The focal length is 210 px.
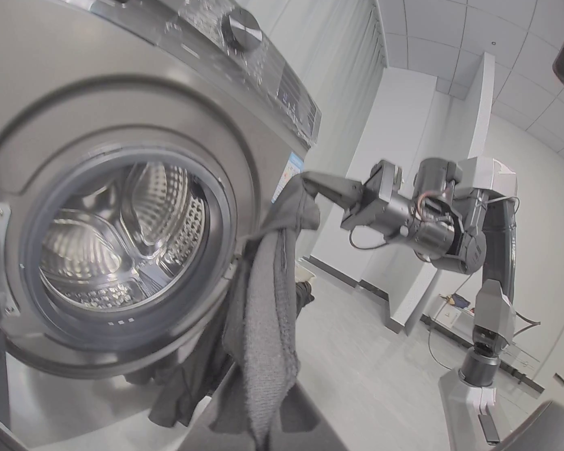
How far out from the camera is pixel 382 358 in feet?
3.657

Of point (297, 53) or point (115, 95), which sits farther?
point (297, 53)

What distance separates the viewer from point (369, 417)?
23.78 inches

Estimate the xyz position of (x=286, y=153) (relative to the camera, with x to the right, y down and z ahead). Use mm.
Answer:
(10, -140, 401)

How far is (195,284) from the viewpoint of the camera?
38.7cm

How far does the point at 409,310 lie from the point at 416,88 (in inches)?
105.79

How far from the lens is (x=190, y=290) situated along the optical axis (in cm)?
38.1

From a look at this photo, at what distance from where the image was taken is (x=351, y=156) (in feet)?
8.320

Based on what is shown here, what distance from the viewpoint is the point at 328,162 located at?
2.044 m

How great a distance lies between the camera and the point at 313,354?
91.2 cm

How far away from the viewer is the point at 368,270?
262.2 cm

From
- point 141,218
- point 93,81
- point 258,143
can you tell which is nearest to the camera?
point 93,81

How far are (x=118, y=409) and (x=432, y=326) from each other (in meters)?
2.924

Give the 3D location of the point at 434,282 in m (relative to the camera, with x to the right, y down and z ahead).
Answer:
(1.347, 0.468, 1.597)

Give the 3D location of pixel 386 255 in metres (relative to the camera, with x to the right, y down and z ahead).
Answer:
(1.325, 0.354, 2.526)

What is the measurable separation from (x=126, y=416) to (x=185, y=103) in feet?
2.104

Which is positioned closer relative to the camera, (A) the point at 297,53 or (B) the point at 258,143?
(B) the point at 258,143

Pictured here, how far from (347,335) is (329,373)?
480 mm

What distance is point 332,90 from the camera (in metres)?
1.537

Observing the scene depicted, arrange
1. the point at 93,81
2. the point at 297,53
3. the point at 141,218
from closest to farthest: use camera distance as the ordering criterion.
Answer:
the point at 93,81 < the point at 141,218 < the point at 297,53

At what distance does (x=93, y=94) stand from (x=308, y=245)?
8.340ft

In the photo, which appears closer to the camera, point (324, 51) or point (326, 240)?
point (324, 51)

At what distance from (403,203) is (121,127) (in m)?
0.353
